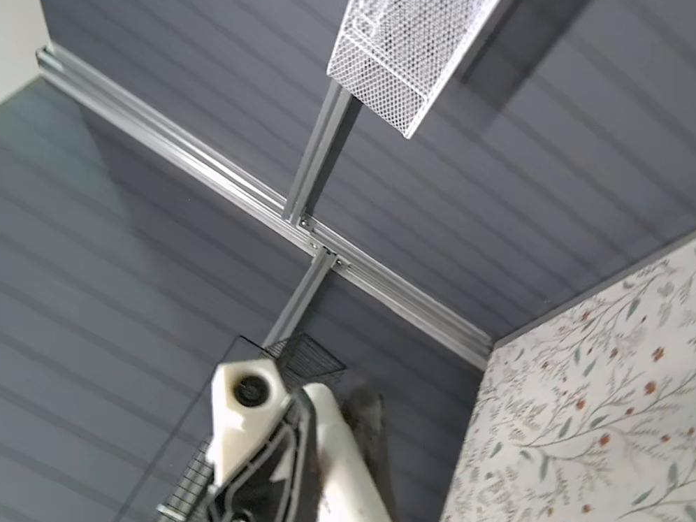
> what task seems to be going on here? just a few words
unclear, maybe reaching toward a dark wire basket
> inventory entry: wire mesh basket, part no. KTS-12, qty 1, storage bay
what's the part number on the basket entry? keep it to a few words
KTS-12
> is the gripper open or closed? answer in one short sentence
it's hard to tell from this view whether the gripper is open or closed.
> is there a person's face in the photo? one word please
no
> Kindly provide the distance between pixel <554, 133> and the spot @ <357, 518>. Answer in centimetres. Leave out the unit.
53.9
